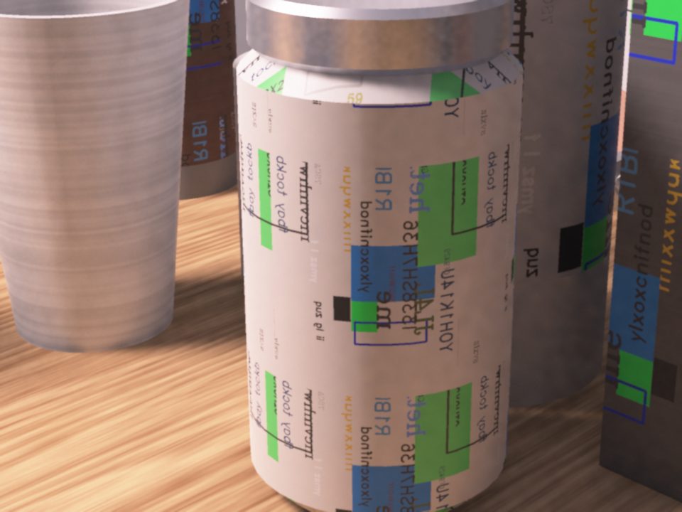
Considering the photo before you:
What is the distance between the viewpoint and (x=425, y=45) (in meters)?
0.30

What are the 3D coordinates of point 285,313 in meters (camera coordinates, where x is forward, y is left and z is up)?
(0.326, 0.013, -0.014)

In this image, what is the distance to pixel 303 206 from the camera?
312 millimetres

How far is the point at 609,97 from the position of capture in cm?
38.3

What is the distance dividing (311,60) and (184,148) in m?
0.28

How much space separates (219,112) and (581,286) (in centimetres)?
22.6

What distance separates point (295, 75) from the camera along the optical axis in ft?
1.00

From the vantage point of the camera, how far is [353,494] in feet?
1.10

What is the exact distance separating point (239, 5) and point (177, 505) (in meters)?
1.79

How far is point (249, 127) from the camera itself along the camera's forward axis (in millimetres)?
320

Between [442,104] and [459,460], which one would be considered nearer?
[442,104]

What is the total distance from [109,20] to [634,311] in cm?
17.1

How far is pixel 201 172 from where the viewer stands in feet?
1.89

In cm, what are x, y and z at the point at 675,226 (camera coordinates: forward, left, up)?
(33.1, -8.2, 0.7)

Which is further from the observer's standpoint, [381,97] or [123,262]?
[123,262]

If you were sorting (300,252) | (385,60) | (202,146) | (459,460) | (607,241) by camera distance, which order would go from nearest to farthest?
(385,60), (300,252), (459,460), (607,241), (202,146)

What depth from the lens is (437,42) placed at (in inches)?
11.71
